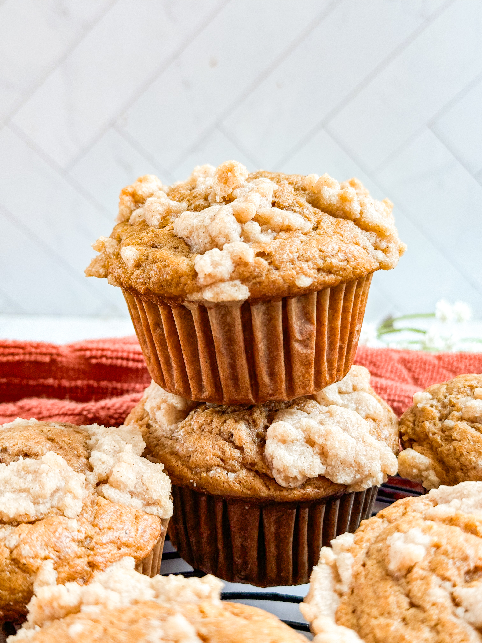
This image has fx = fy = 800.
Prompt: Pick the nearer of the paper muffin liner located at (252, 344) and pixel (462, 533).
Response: pixel (462, 533)

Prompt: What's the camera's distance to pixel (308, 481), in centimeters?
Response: 21.7

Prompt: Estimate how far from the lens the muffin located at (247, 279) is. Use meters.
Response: 0.196

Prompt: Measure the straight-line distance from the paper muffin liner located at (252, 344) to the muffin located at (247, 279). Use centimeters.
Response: 2.3

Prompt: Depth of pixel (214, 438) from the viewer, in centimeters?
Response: 22.2

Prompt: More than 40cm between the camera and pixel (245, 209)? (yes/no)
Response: No

